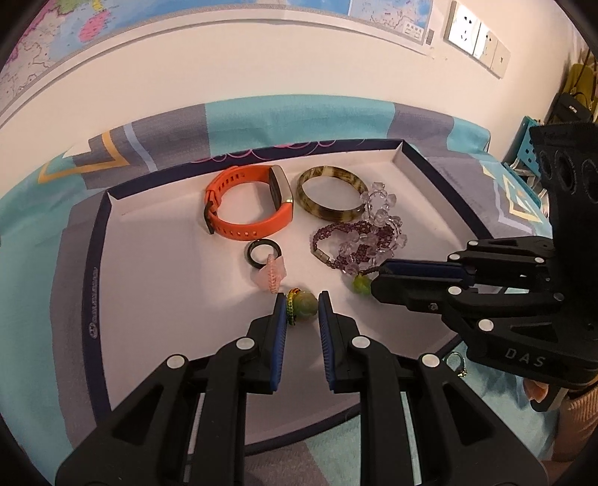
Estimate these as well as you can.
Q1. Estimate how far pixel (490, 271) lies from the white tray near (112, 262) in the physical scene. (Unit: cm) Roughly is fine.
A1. 25 cm

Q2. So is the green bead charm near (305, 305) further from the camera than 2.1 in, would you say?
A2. Yes

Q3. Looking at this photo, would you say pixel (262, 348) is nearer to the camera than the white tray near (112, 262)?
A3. Yes

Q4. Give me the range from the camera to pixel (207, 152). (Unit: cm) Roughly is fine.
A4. 23 cm

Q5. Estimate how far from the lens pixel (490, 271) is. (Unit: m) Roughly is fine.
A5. 0.10 m

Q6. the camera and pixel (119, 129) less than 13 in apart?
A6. Yes

